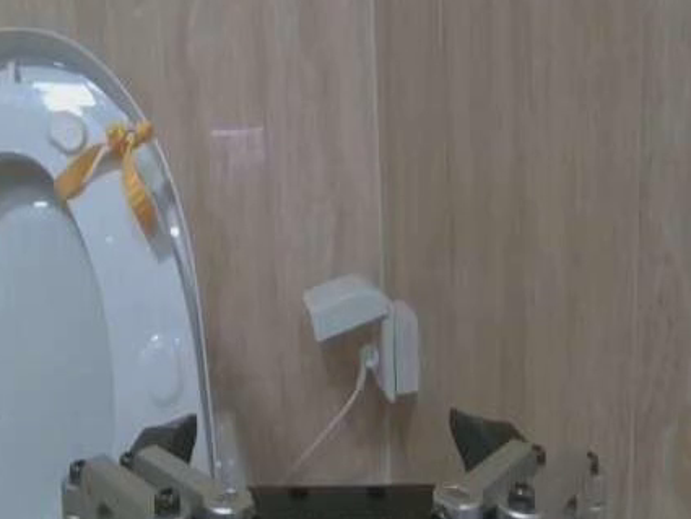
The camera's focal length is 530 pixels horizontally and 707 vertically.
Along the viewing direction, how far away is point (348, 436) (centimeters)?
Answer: Roughly 83.9 centimeters from the viewpoint.
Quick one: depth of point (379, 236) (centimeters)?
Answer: Somewhere near 84.5 centimeters.
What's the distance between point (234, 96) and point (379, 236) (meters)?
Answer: 0.278 meters or so.
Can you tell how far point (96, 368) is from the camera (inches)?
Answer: It's 21.5 inches away.
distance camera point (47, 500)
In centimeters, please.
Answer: 51.9 centimeters from the camera.
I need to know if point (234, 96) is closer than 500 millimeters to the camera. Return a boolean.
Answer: false
